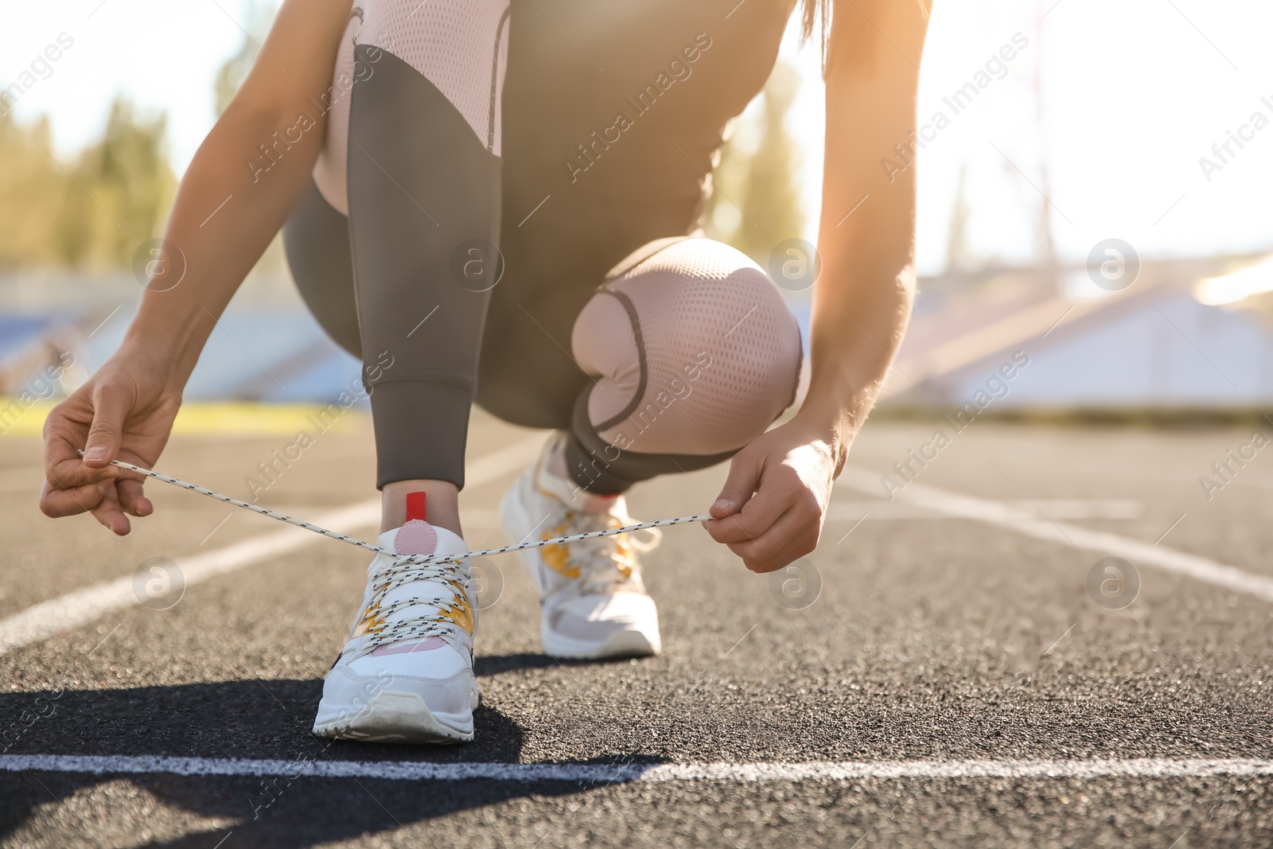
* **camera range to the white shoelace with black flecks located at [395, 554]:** 884 mm
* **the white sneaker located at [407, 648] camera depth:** 850 mm
